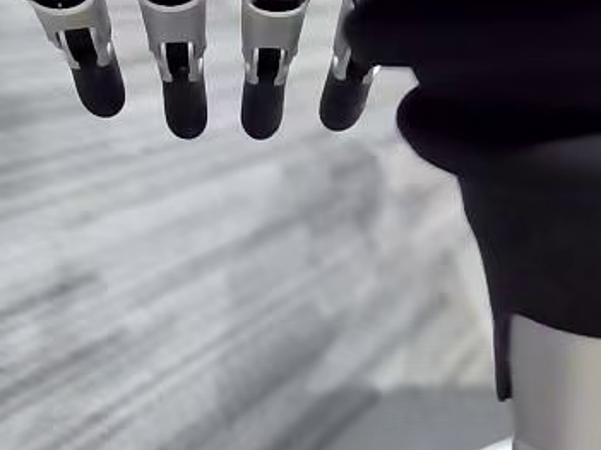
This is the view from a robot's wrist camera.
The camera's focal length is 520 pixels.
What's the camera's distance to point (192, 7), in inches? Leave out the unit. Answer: 5.1
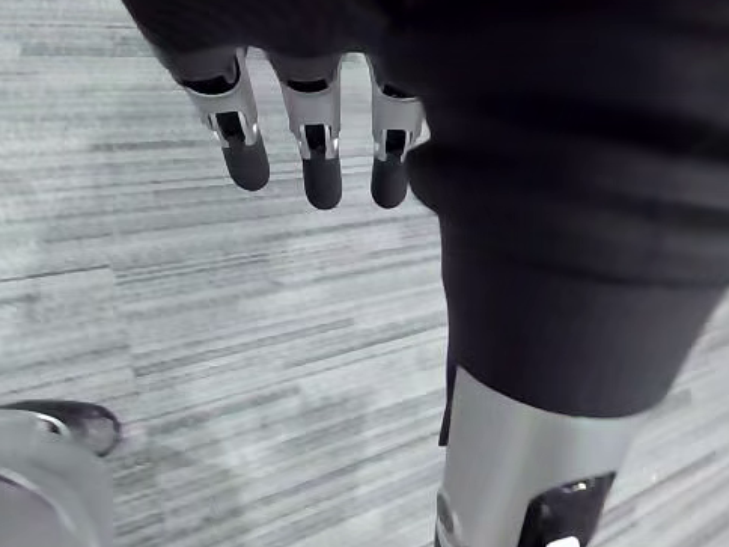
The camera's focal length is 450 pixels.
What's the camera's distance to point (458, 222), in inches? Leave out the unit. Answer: 2.5
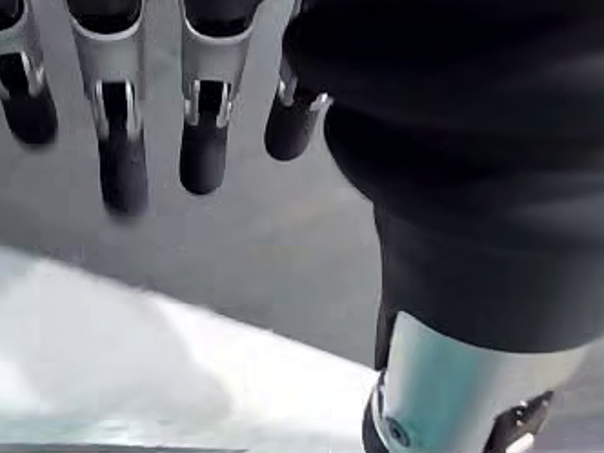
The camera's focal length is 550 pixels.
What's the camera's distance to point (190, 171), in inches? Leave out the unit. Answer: 6.8
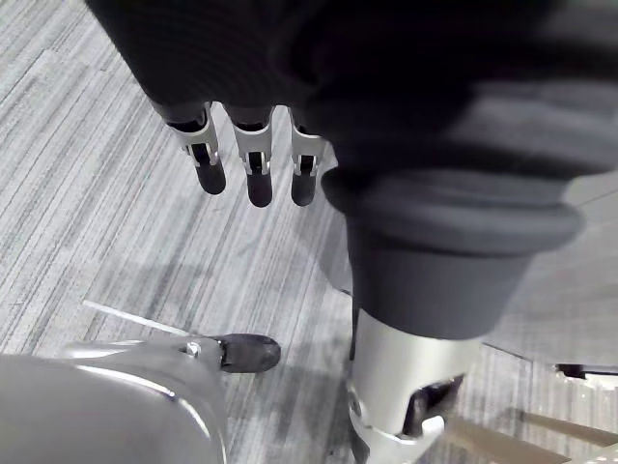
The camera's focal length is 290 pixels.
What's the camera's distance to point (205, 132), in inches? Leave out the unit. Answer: 5.4
